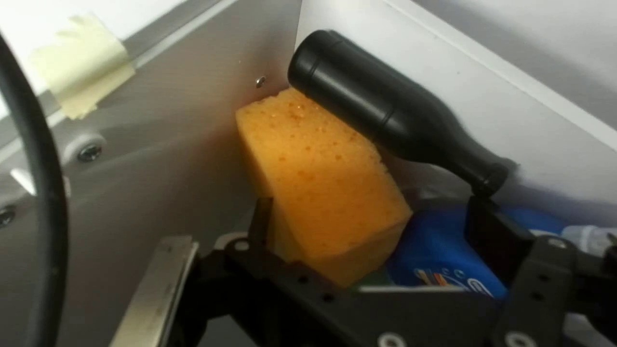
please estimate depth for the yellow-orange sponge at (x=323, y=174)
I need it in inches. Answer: 6.7
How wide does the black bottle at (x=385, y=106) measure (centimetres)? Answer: 3.3
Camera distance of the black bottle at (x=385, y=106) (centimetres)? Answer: 16.2
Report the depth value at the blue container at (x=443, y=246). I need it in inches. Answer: 6.5
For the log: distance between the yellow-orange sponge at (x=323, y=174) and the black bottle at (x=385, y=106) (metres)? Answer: 0.043
